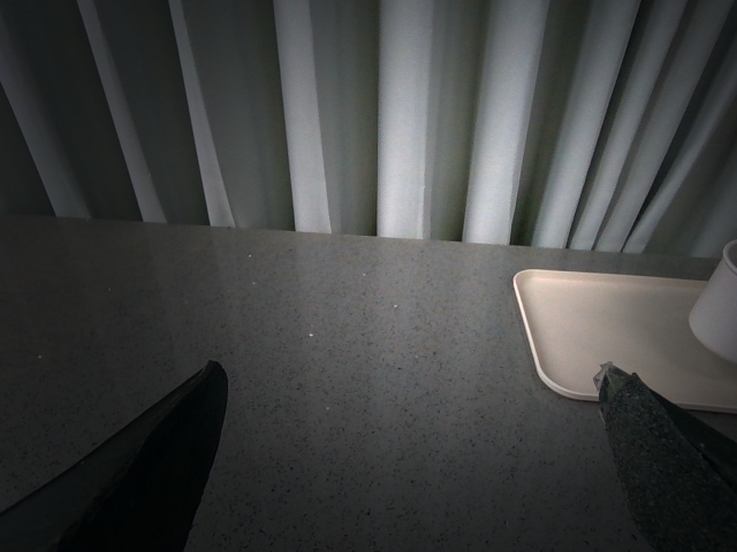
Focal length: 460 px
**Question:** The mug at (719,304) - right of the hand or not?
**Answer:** yes

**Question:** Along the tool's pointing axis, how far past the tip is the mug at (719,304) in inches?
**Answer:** 9.5

